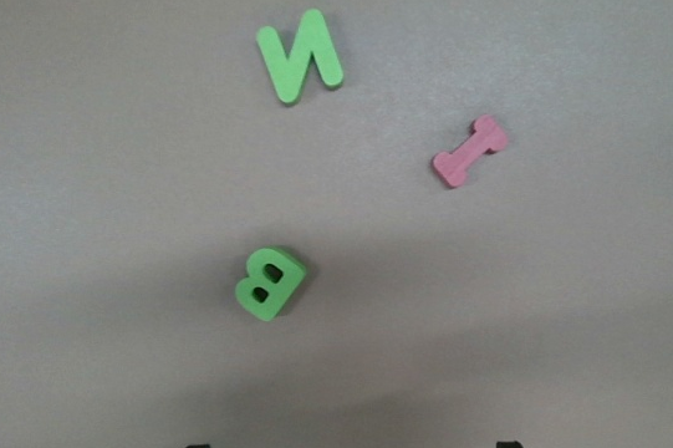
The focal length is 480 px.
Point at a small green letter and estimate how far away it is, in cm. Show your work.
Location: (314, 40)
Edges: (268, 69), (332, 45)
Apparent size = √((332 - 268)² + (69 - 45)²) = 68 px
Real size ≈ 2.9 cm
Distance = focal length × real size / apparent size = 480 × 2.9 / 68 = 20.5 cm
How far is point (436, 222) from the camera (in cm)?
22.2
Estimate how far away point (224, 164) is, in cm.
21.5
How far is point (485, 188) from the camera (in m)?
0.219
